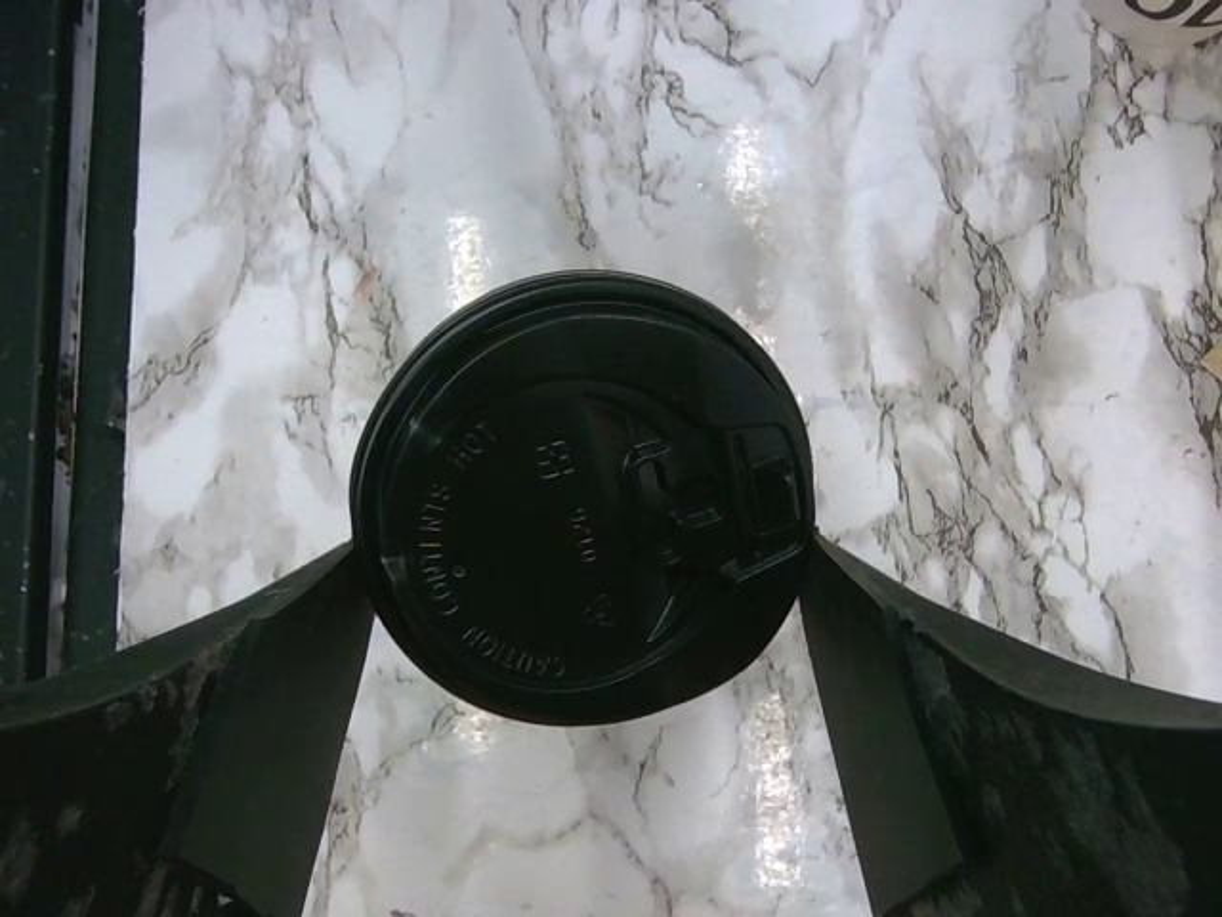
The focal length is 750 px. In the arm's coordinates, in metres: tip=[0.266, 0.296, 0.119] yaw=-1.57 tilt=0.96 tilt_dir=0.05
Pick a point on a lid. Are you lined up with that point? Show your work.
Lid: at (556, 440)
Where the gripper would land if it went straight down: (585, 561)
Error right in the image: about -0.003 m
Error up in the image: about 0.022 m
Image right, in the arm's axes = (cos(yaw), sin(yaw)) = (cos(-1.57), sin(-1.57)) = (0.001, -1.000)
Image up, in the arm's axes = (-sin(yaw), cos(yaw)) = (1.000, 0.001)
Move = error right * image right + error up * image up = -0.003 * (0.001, -1.000) + 0.022 * (1.000, 0.001) = (0.022, 0.003) m
Goal = tip + move = (0.266, 0.296) + (0.022, 0.003) = (0.288, 0.299) m
Distance to move = sqrt(0.022^2 + 0.003^2) = 0.022 m
Lined up (within 0.02 m)? 0.022 >= 0.02, so no
